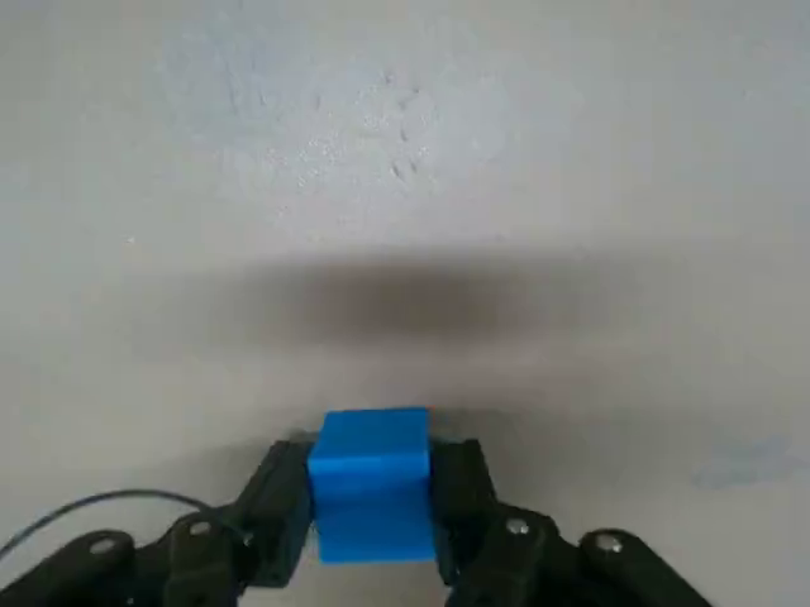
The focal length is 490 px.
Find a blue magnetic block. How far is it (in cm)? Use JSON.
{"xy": [370, 483], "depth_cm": 13.2}
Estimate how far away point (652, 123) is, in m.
0.156
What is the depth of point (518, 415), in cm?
17.3
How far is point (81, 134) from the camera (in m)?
0.156
